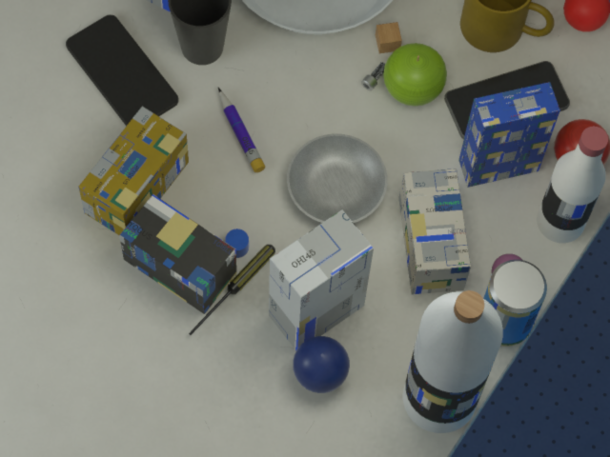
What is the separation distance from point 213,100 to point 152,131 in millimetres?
138

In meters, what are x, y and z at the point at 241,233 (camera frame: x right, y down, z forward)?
(-0.077, 0.006, 2.089)

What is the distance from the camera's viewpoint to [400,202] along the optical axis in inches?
83.47

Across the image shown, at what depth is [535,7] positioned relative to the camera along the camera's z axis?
2.15 m

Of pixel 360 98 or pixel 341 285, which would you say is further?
pixel 360 98

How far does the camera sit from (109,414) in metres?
2.02

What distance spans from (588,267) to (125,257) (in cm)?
127.2

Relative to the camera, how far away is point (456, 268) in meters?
2.02

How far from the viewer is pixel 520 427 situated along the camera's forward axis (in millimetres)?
3002

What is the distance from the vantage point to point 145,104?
2172 mm

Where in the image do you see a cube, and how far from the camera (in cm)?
[388, 37], 219.7 cm

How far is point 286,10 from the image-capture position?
223.6 centimetres

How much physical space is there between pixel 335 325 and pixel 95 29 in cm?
50.1

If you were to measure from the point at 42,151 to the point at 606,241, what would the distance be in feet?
4.37

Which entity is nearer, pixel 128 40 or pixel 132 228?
pixel 132 228

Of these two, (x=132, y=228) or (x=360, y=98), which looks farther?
(x=360, y=98)

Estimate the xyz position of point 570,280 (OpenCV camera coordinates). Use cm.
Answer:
(47.9, 9.4, 311.3)

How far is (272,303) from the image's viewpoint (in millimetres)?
2020
